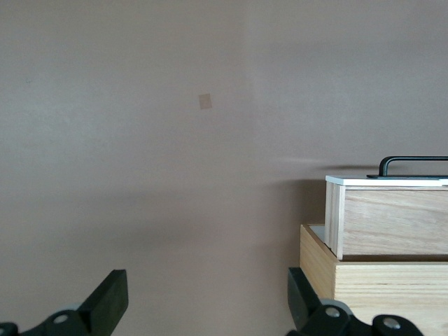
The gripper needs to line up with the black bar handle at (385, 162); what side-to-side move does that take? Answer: 26.3 cm to the right
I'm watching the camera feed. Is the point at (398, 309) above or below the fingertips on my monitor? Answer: below
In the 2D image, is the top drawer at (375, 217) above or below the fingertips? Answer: above
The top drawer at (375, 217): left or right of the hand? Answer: right
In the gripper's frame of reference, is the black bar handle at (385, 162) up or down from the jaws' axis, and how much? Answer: 5.2 cm up
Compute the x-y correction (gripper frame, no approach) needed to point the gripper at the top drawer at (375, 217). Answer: 24.0 cm to the right, 3.1 cm down
